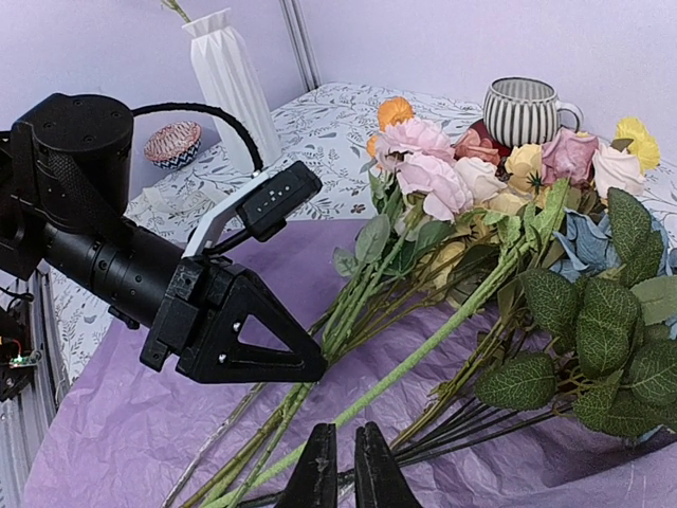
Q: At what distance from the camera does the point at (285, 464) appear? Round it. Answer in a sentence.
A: In camera coordinates, the point at (285, 464) has a depth of 20 cm.
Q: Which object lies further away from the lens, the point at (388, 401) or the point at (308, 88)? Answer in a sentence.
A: Between the point at (388, 401) and the point at (308, 88), the greater distance from the camera belongs to the point at (308, 88).
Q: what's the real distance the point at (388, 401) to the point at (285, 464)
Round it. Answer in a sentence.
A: The distance from the point at (388, 401) to the point at (285, 464) is 8 cm.
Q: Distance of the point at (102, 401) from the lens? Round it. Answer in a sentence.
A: In camera coordinates, the point at (102, 401) has a depth of 28 cm.
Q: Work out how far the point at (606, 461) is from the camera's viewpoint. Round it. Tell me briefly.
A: The depth at the point at (606, 461) is 16 cm.
